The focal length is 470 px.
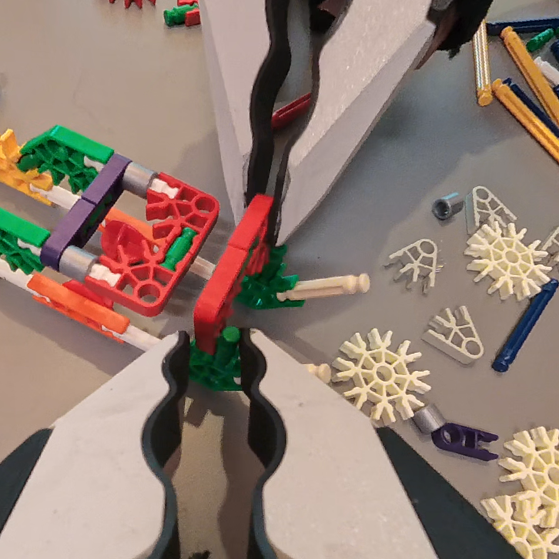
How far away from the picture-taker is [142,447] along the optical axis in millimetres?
81

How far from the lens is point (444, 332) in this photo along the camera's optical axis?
8.21 inches

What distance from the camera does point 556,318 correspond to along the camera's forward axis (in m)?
0.23

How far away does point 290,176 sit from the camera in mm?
146

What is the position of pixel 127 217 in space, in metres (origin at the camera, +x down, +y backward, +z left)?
(-0.021, -0.181, 0.058)

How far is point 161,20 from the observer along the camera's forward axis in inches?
10.35

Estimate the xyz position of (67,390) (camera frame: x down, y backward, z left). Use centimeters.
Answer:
(3.9, -15.4, 7.5)

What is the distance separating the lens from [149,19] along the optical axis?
26.1 centimetres

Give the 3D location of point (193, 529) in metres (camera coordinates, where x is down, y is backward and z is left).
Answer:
(0.083, -0.141, 0.029)

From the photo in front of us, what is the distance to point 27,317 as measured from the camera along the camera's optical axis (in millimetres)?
165

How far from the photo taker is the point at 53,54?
0.23 metres

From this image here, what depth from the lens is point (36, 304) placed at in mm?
168
